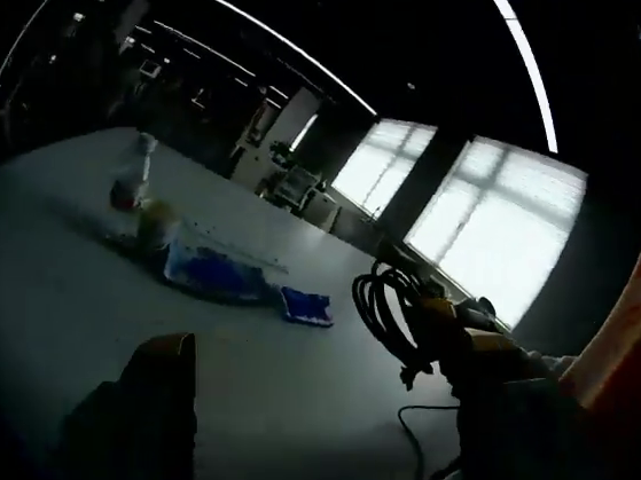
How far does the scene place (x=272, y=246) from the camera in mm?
713

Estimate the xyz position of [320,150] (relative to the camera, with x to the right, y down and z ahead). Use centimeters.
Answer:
(-0.7, -211.1, 547.0)

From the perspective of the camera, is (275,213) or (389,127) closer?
(275,213)

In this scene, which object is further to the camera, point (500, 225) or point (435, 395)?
point (500, 225)

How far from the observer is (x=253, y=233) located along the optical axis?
0.711m

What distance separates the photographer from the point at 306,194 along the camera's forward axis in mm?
3558

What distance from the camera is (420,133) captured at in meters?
3.442

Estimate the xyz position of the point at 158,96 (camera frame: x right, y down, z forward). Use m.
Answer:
(-2.338, -2.001, 2.430)

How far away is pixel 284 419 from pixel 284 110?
5889 mm

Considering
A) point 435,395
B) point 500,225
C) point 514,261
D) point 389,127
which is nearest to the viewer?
point 435,395

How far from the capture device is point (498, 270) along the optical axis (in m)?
1.907

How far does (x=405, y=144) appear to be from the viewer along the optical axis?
11.874 ft

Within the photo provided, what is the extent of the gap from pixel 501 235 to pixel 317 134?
15.115 ft

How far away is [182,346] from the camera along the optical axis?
8.5 centimetres

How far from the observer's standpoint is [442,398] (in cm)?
44.6

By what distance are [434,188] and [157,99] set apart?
13.317 ft

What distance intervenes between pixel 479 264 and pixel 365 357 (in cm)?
223.8

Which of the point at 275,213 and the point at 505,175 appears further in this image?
the point at 505,175

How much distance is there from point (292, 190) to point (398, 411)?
333.1 centimetres

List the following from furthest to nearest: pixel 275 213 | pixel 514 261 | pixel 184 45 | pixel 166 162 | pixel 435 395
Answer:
pixel 184 45 > pixel 514 261 > pixel 275 213 > pixel 166 162 > pixel 435 395

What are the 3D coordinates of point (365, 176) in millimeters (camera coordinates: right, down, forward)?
(783, -1103, 4105)

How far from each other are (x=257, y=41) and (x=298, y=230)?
513.6 cm

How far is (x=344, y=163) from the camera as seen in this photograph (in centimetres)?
475.9
